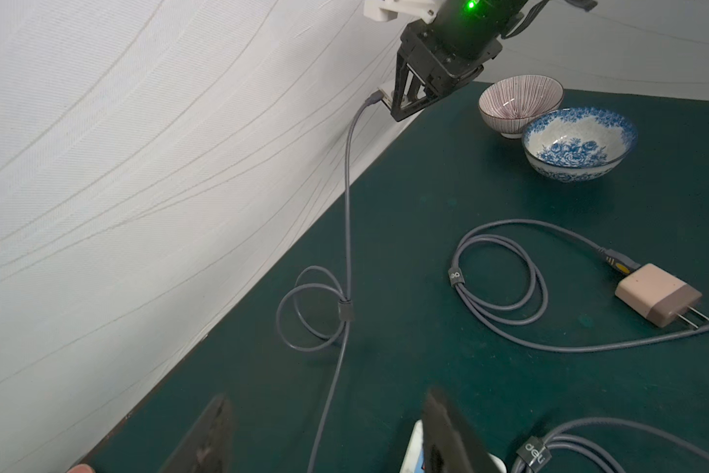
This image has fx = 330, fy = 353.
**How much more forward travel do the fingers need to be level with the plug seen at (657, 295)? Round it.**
7 inches

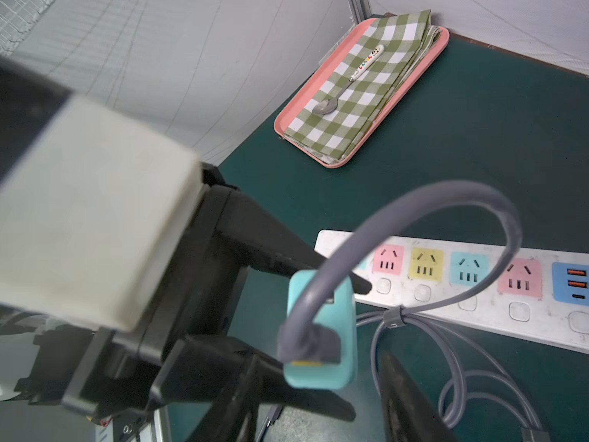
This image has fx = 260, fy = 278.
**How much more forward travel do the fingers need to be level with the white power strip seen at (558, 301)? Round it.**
5 inches

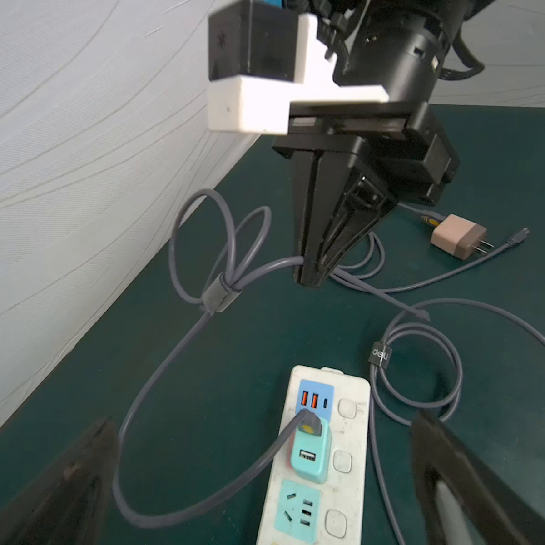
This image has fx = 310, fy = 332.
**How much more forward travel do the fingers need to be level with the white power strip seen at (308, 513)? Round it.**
3 inches

